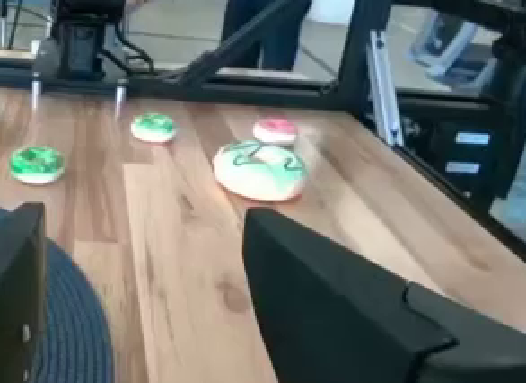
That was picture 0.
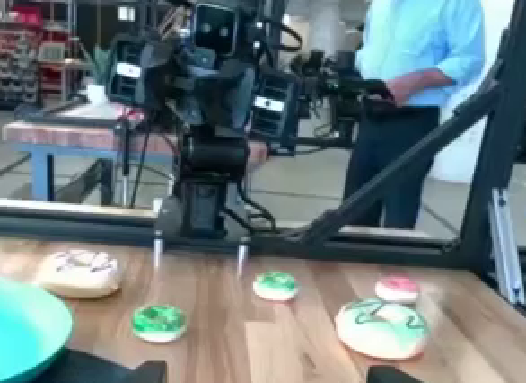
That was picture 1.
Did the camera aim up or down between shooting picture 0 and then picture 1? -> Up
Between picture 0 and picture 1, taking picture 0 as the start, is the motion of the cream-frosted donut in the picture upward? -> No
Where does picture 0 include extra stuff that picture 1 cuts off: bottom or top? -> Bottom
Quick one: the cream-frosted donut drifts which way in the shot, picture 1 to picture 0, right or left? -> Left
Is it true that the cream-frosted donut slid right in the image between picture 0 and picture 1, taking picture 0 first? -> Yes
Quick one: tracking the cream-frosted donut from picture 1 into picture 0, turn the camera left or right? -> Left
